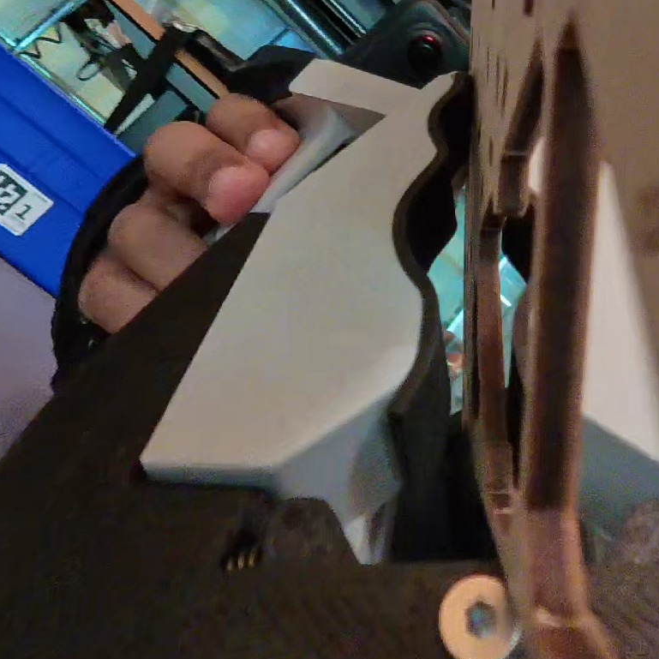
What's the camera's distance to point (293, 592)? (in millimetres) Its depth is about 60 mm.
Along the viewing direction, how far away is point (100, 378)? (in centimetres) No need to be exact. The depth is 8 cm.
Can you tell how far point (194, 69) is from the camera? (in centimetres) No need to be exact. 171 cm.
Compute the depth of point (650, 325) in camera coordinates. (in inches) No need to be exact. The camera is 2 in from point (650, 325).
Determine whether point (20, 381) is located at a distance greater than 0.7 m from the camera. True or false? False.
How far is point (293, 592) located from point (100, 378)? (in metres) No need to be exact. About 0.03 m.
